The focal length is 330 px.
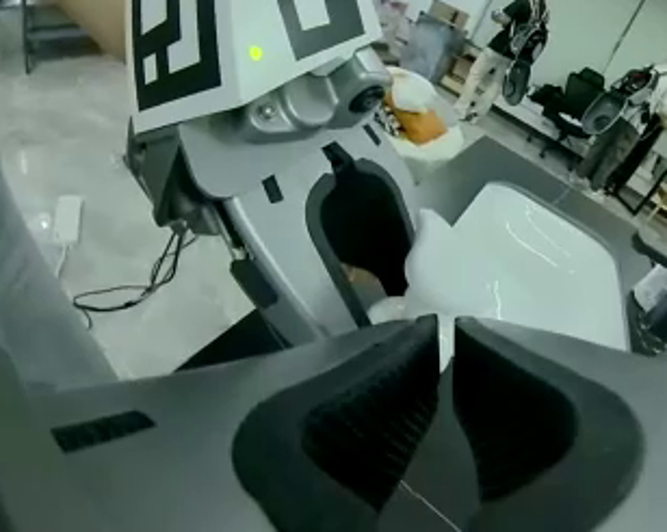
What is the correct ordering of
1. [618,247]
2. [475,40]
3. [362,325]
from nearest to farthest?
[362,325] < [618,247] < [475,40]

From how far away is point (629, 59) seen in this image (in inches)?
87.61

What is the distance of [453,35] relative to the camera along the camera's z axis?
2.929 m

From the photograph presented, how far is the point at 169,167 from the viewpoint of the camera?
0.136 m

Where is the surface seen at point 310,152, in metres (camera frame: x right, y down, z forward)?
(-0.012, -0.049, 0.142)

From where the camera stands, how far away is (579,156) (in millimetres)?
2920

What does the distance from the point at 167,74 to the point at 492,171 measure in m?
0.652

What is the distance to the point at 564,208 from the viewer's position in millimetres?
579

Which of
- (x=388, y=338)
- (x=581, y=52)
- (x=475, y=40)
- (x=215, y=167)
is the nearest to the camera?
(x=388, y=338)

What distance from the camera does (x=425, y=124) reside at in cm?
186.4

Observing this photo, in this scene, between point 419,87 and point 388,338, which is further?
point 419,87

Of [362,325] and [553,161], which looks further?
[553,161]

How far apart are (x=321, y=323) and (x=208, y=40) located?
0.116m

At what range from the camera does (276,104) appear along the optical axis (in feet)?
0.406

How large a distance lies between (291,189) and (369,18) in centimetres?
8.6

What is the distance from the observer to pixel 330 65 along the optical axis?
0.406ft

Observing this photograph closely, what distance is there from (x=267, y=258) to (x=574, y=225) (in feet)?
2.167

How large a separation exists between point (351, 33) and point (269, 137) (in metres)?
0.057

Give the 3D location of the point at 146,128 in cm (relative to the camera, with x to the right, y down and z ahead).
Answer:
(-8.3, -5.2, 13.2)

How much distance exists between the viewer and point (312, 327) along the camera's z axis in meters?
0.146

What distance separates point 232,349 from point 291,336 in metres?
0.147

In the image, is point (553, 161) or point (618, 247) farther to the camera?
point (553, 161)

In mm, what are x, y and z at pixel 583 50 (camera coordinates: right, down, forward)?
(2929, -2495, 2540)
